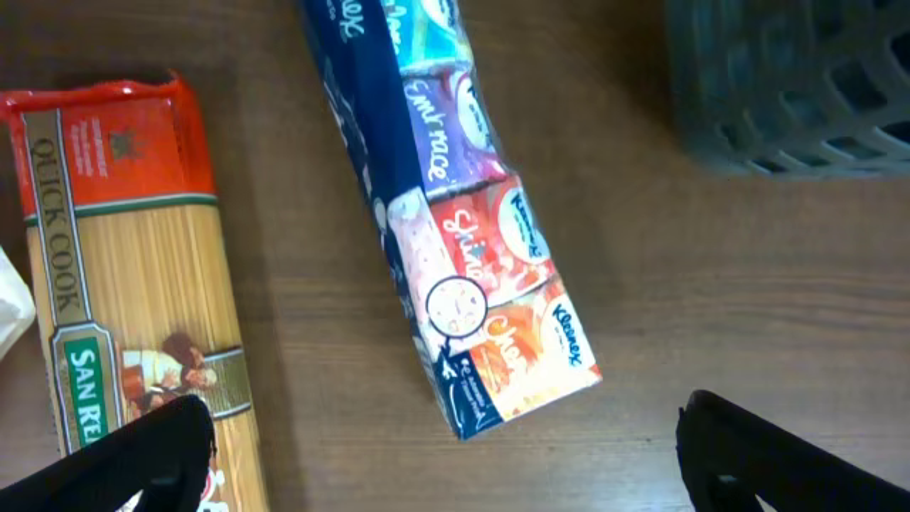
1. From the camera's view, does putting your hand on the left side of the orange spaghetti pack located at x=134, y=299 and pushing move the orange spaghetti pack located at x=134, y=299 toward the long Kleenex tissue pack located at x=504, y=349?
yes
2. If the orange spaghetti pack located at x=134, y=299 is handed over to where the long Kleenex tissue pack located at x=504, y=349 sits, which way does it travel in the image, left or right?
right
